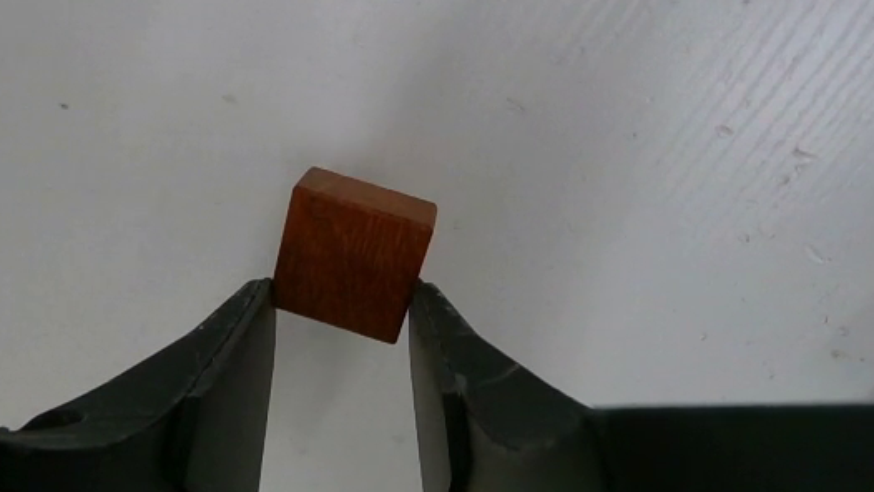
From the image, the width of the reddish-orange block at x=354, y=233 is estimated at 2.9 centimeters.
